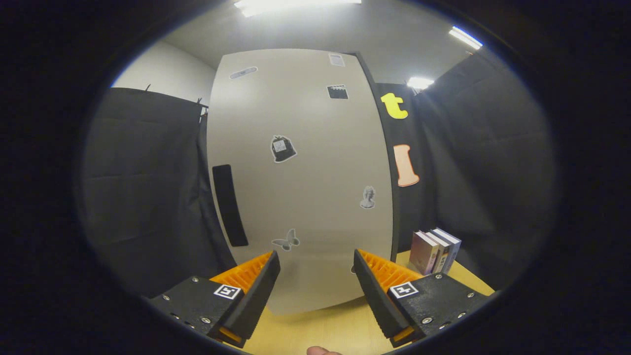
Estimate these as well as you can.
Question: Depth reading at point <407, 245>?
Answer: Roughly 0.877m from the viewpoint.

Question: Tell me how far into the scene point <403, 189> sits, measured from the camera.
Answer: Around 0.896m.

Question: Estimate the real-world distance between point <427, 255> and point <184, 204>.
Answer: They're about 1.283m apart.

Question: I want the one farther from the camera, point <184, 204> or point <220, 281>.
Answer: That's point <184, 204>.

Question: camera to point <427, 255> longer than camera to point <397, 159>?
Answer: No

